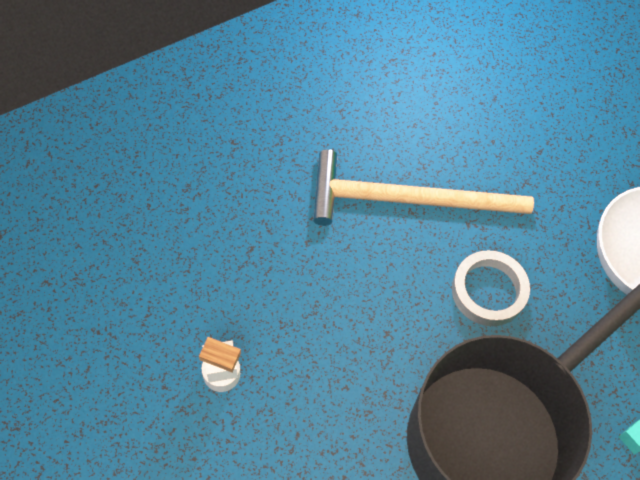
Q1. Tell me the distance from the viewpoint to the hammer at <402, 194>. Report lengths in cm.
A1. Approx. 119.5 centimeters

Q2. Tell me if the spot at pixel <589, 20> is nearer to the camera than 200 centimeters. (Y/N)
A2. Y

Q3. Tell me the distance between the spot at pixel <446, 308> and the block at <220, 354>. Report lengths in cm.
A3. Approx. 32.1 centimeters

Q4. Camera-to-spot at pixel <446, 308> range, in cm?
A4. Approx. 114.7 centimeters

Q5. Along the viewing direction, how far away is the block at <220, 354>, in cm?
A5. Approx. 102.0 centimeters

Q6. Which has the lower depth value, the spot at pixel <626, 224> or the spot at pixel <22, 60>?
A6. The spot at pixel <626, 224>

